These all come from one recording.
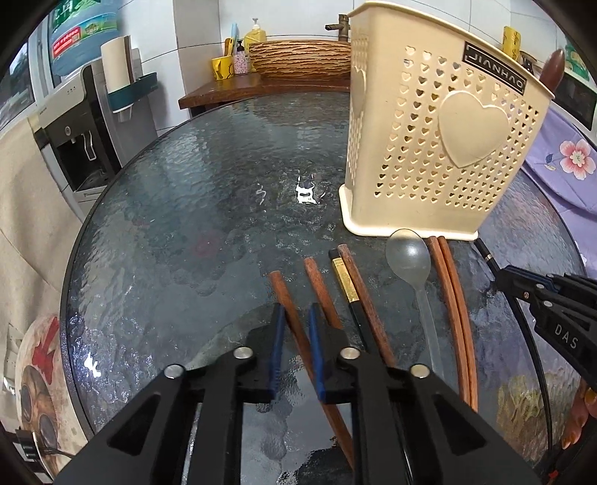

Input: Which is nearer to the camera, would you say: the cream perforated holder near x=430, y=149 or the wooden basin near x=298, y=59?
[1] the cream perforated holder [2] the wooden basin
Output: 1
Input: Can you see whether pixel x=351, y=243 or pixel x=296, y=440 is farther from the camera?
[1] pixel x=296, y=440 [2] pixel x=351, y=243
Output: 2
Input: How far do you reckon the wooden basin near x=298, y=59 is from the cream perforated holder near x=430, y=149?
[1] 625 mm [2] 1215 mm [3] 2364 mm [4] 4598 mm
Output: 1
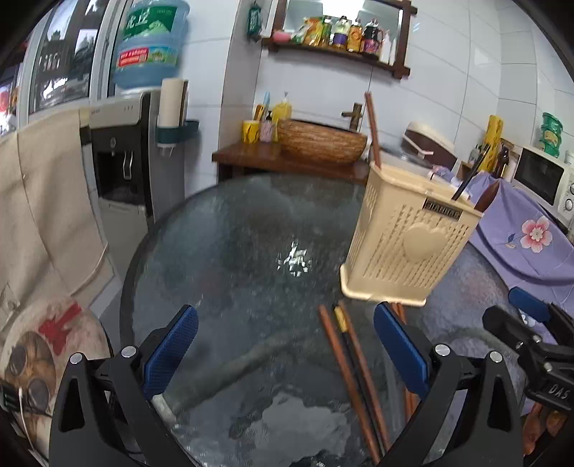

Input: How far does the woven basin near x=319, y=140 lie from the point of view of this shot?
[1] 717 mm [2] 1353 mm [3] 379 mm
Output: 1
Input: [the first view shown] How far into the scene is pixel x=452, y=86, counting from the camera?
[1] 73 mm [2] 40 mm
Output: 1
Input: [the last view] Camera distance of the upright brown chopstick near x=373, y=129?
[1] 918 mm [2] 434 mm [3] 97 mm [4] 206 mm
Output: 4
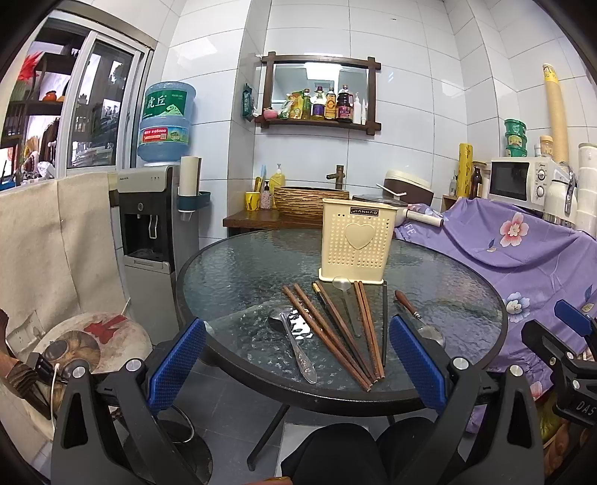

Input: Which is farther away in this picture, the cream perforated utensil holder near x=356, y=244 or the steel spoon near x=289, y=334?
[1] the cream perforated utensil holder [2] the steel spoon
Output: 1
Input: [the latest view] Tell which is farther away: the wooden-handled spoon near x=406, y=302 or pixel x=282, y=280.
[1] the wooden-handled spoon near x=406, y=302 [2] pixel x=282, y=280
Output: 2
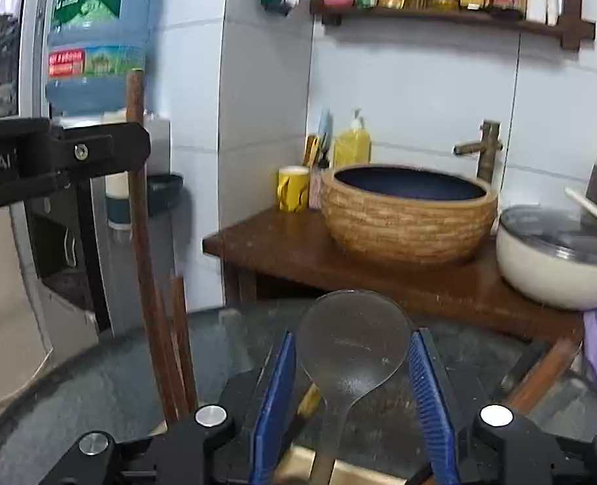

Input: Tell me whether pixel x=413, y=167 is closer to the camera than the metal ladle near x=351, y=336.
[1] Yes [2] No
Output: 2
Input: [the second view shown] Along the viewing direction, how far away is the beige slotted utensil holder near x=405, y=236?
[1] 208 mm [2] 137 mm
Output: 1
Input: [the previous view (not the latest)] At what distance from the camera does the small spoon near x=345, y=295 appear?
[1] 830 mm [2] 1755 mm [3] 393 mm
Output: 3
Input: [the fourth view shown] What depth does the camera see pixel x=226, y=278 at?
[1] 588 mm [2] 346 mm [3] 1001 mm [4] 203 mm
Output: 3
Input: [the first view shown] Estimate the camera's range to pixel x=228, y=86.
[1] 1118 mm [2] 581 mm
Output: 2
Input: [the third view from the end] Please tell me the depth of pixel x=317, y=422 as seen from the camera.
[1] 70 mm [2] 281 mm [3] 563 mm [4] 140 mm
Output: 4
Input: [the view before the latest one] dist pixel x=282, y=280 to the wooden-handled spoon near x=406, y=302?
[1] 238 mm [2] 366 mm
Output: 1
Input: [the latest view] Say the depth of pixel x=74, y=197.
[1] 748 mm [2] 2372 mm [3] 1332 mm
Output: 1
